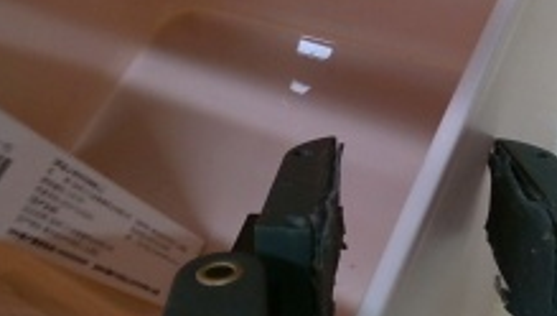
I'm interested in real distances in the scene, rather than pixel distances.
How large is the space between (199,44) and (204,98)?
0.033 m

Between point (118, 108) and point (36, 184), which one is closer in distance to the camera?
point (36, 184)

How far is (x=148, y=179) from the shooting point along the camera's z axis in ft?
0.814

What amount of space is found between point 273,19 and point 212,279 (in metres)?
0.204

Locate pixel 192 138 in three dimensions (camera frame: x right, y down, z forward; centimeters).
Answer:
(-3.6, -0.8, 25.1)

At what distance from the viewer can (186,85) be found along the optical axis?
26.8 cm

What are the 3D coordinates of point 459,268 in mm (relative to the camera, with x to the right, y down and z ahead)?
(32, 20, 95)

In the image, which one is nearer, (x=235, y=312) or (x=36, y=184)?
(x=235, y=312)

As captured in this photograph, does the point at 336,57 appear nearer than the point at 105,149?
Yes

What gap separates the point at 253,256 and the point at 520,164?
0.145 feet

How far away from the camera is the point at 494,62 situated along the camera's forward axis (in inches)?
3.04

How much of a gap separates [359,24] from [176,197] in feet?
0.344

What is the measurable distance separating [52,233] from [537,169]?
0.126 meters

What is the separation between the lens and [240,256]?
74 millimetres

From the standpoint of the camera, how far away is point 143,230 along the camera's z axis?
0.601 feet

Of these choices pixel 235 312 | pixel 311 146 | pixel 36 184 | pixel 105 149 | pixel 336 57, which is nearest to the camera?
pixel 235 312

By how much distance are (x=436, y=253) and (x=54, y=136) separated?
0.224m

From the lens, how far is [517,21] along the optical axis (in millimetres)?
79

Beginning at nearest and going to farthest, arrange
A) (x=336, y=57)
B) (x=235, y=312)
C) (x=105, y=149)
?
(x=235, y=312) → (x=336, y=57) → (x=105, y=149)

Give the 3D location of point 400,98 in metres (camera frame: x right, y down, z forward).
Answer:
(0.050, -0.024, 0.220)

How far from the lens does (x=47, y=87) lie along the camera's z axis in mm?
258

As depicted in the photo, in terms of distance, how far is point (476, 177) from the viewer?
0.290ft

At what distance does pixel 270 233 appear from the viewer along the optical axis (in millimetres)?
73
